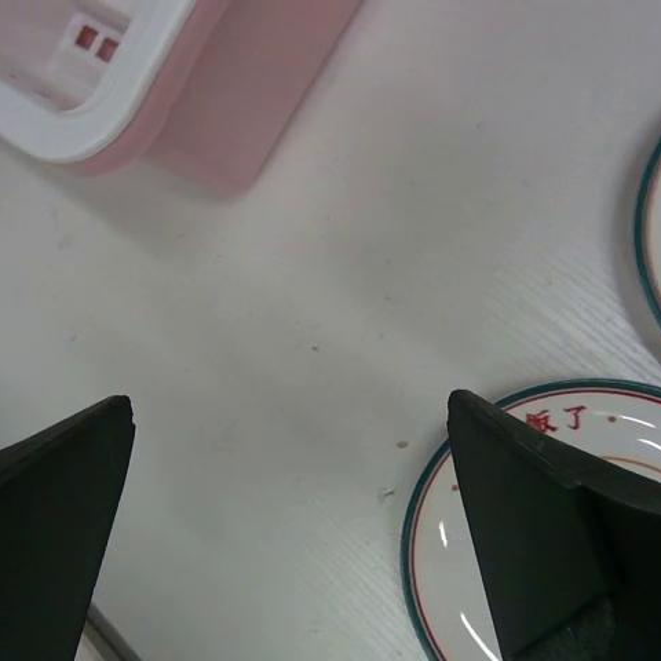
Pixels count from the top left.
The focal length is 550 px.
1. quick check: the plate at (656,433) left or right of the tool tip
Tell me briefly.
Looks like right.
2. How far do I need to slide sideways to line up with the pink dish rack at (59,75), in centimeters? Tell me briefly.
Approximately 15.1 centimetres to the left.
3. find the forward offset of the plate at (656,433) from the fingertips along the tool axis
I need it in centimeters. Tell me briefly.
4.3 centimetres or so.
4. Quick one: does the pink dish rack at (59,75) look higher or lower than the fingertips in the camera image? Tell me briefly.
The pink dish rack at (59,75) is higher in the camera image.
